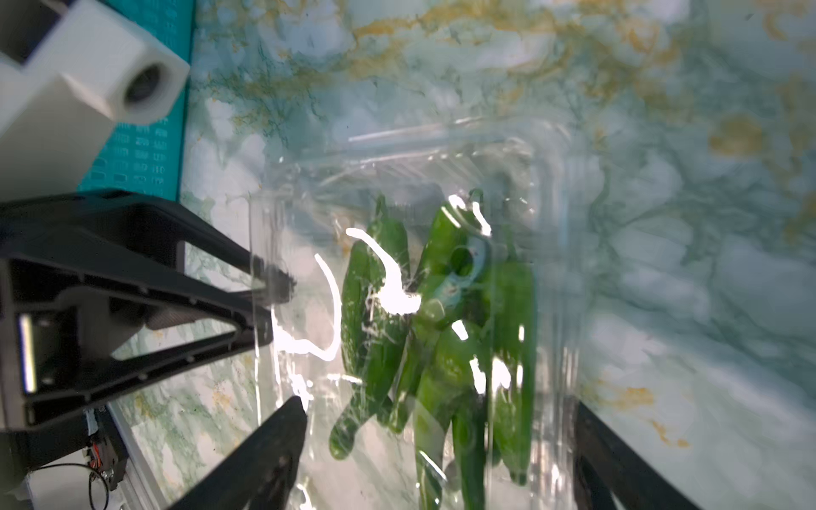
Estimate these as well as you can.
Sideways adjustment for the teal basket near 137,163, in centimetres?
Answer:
Left: 25.6 centimetres.
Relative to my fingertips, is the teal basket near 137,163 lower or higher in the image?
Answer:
Higher.
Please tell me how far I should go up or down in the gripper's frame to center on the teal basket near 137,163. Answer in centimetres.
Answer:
Up: 3.9 centimetres.
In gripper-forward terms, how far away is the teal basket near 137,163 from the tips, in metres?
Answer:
About 0.194 metres.
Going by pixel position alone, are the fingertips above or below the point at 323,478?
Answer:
Above.
